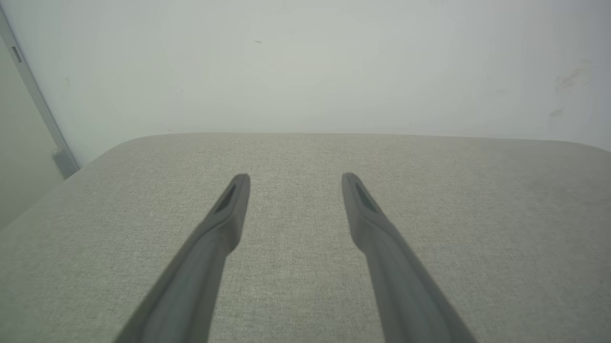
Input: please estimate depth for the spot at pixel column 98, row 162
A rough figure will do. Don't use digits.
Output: thirty-nine centimetres
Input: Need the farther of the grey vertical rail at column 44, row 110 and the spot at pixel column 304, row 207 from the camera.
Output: the grey vertical rail at column 44, row 110
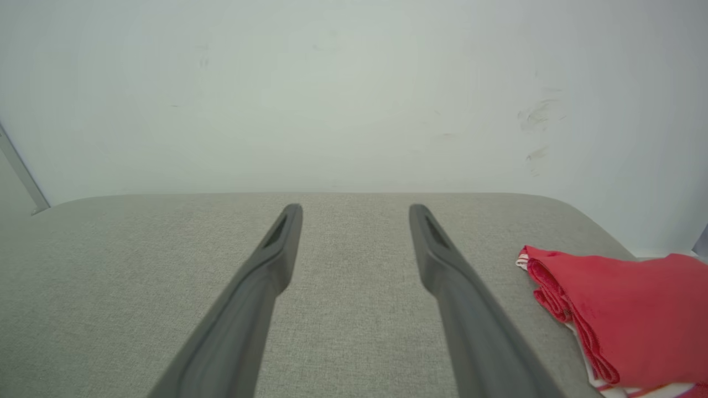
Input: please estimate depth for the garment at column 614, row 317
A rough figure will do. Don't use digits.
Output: twenty-two centimetres
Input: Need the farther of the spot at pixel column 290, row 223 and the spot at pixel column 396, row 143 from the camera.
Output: the spot at pixel column 396, row 143
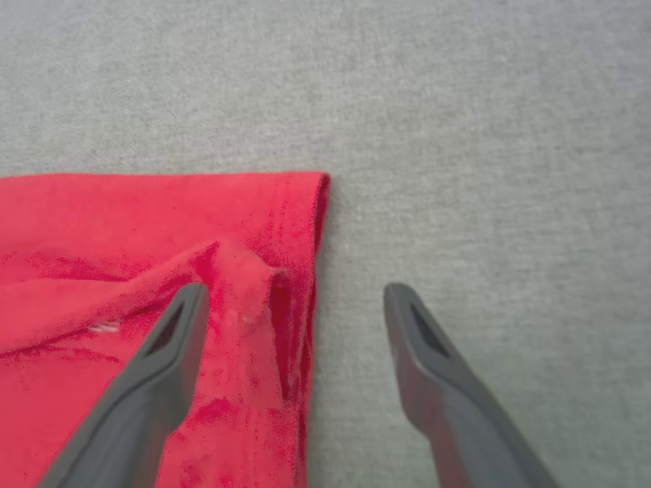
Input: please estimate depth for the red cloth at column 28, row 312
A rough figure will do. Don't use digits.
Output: sixteen centimetres
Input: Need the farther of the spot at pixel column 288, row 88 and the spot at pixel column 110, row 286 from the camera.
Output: the spot at pixel column 288, row 88
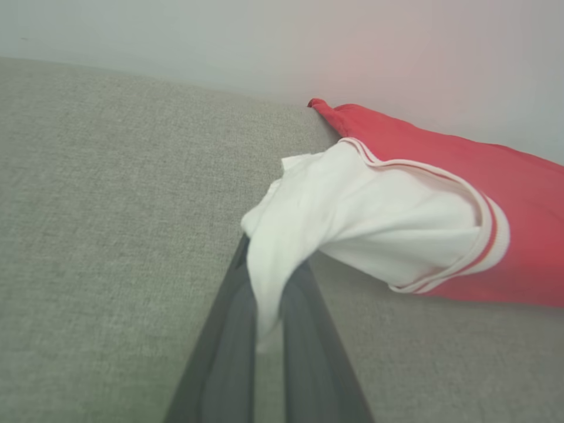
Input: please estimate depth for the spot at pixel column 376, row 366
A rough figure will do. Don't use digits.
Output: fourteen centimetres
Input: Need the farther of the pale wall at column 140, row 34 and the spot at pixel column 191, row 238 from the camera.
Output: the pale wall at column 140, row 34
